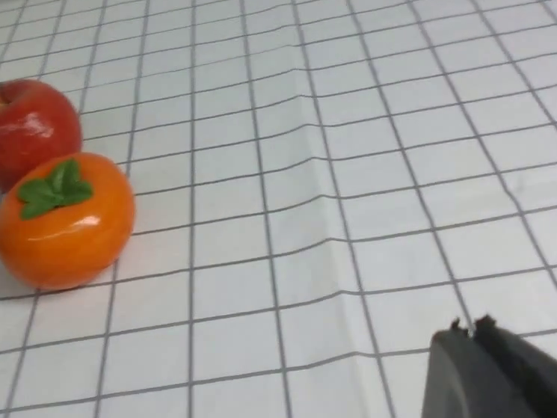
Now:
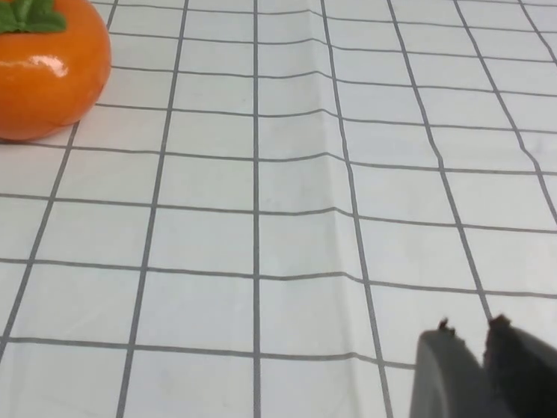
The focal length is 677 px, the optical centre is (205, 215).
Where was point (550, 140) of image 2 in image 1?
[530, 175]
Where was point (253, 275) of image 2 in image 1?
[281, 369]
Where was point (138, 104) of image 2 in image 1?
[165, 225]
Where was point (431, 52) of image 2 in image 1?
[414, 109]
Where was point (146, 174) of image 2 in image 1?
[180, 293]
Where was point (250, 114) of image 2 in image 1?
[260, 212]
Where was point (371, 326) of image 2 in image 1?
[387, 398]
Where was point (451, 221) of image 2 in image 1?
[446, 279]
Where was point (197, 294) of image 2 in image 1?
[236, 398]
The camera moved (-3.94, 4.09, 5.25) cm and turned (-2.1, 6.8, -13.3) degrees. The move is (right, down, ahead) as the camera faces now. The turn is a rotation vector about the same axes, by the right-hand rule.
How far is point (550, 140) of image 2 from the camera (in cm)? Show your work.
In image 1: (530, 175)
Lens distortion: small
With the camera's turn undone = (530, 175) rotated by (2.1, -6.8, 13.3) degrees = (440, 216)
Disparity in x = 440 - 550 = -110 px
Pixels from centre = 440 - 205 = 235 px
Depth = (focal length · move right - pixels from centre · move ahead) / disparity = (677 · (-3.94) - 235 · 5.25) / (-110) = (-2667.38 - 1233.75) / (-110) = -3901.13 / (-110) = 35.5 cm
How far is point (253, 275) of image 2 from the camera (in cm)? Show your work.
In image 1: (281, 369)
Lens distortion: small
With the camera's turn undone = (281, 369) rotated by (2.1, -6.8, 13.3) degrees = (167, 347)
Disparity in x = 167 - 253 = -86 px
Pixels from centre = 167 - 205 = -38 px
Depth = (focal length · move right - pixels from centre · move ahead) / disparity = (677 · (-3.94) - (-38) · 5.25) / (-86) = (-2667.38 - (-199.5)) / (-86) = -2467.88 / (-86) = 28.7 cm
